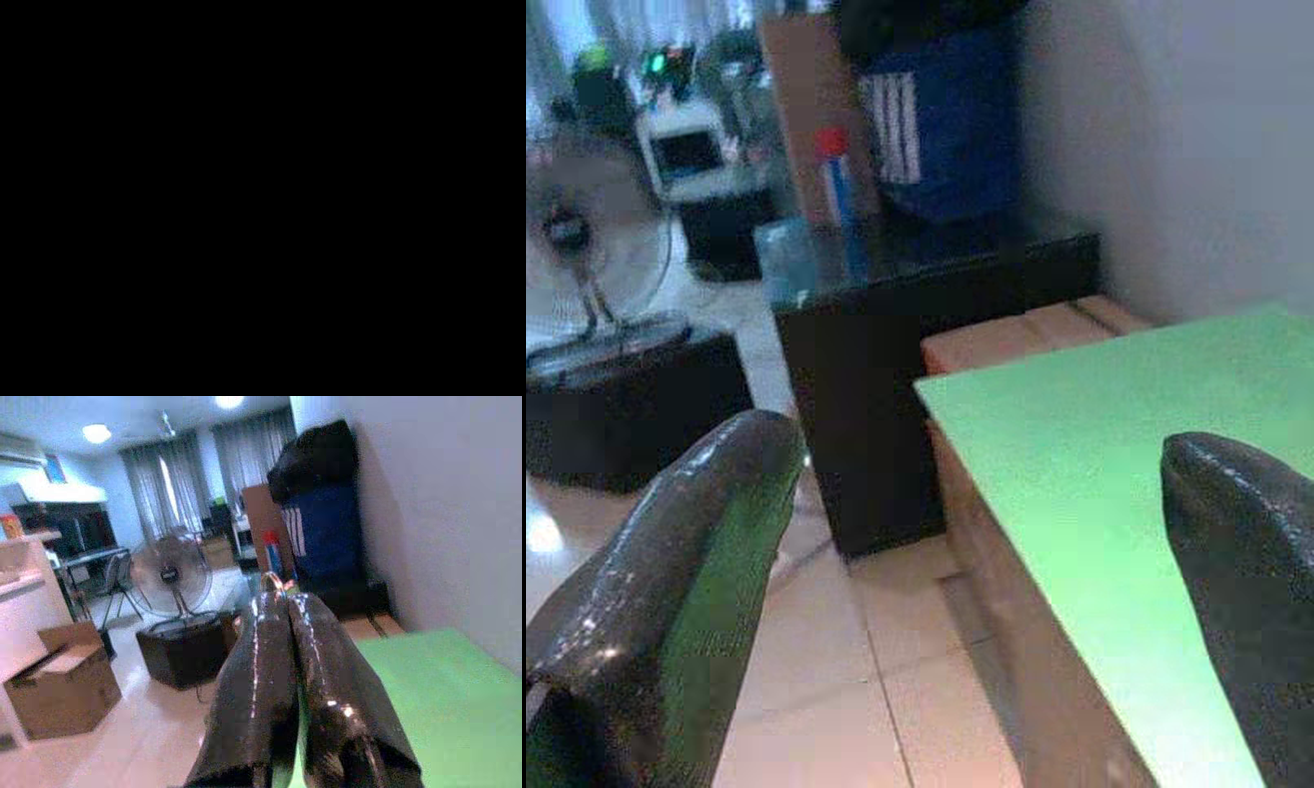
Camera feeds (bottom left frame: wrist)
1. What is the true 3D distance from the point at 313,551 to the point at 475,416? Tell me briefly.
My estimate is 0.695m.
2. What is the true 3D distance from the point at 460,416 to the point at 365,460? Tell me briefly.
My estimate is 0.475m.
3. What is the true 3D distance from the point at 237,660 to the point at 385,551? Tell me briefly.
My estimate is 0.910m.
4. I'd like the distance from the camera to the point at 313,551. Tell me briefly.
I'd say 1.117m.
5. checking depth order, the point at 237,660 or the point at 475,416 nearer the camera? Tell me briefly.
The point at 237,660 is the nearer one.
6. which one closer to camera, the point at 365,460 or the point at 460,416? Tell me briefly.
Should be the point at 460,416.
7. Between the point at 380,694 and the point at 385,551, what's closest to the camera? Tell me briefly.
It's the point at 380,694.
